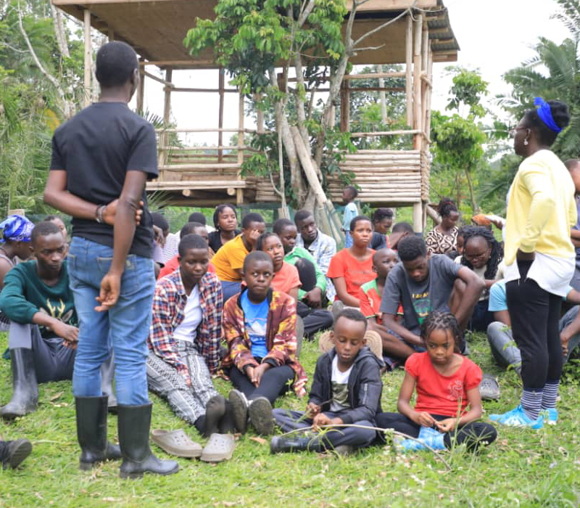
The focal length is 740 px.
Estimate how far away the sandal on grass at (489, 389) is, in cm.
554.7
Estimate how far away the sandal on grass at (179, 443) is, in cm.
438.9
